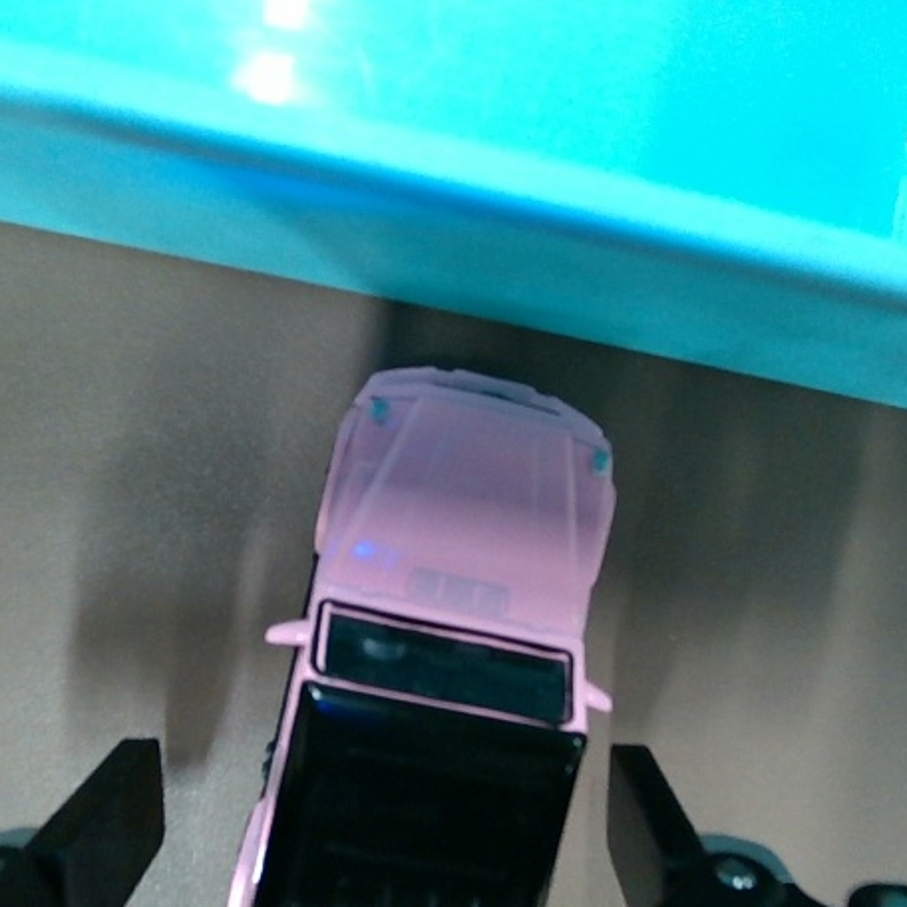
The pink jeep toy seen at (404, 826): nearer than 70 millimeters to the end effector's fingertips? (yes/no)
Yes.
